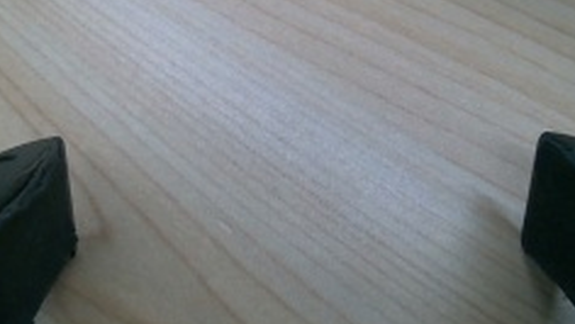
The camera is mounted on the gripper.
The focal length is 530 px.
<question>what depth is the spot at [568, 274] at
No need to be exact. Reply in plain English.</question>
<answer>Estimated at 8 centimeters.</answer>
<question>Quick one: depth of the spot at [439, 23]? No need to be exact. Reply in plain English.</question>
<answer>The camera is 13 centimeters from the spot at [439, 23].</answer>
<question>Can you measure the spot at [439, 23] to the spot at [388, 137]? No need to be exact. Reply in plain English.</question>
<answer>They're about 3 centimeters apart.</answer>
